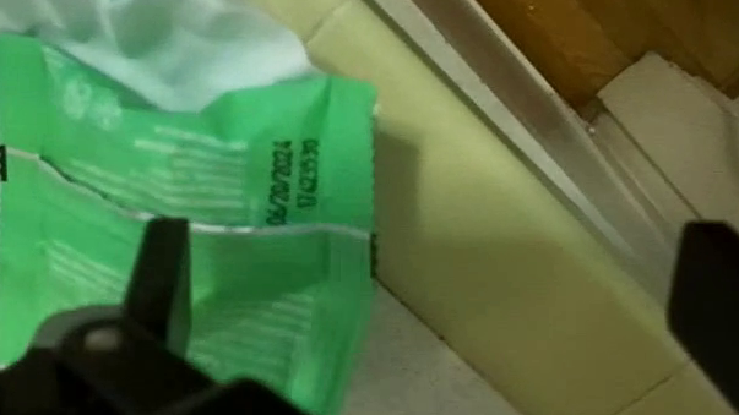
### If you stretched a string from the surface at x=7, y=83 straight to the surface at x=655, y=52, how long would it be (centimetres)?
107.0 centimetres

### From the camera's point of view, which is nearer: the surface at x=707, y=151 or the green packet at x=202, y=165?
The green packet at x=202, y=165

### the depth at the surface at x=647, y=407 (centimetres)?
29.5 centimetres

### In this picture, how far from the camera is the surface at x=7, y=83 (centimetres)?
19.9 centimetres

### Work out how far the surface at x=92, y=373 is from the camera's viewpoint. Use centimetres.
10.6 centimetres

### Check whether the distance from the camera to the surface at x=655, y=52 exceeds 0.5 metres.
Yep

